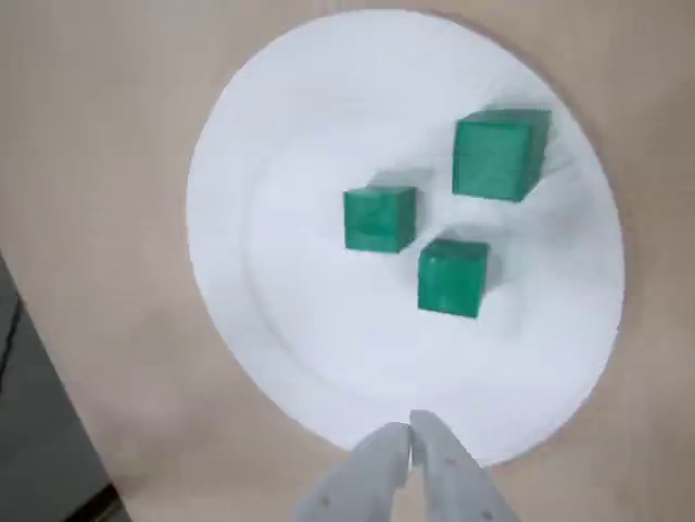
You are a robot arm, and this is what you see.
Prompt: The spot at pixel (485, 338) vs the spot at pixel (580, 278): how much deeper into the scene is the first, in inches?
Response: 0.9

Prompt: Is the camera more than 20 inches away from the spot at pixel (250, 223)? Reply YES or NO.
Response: NO

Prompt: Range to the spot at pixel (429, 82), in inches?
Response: 4.9

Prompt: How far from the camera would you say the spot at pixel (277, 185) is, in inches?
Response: 6.4

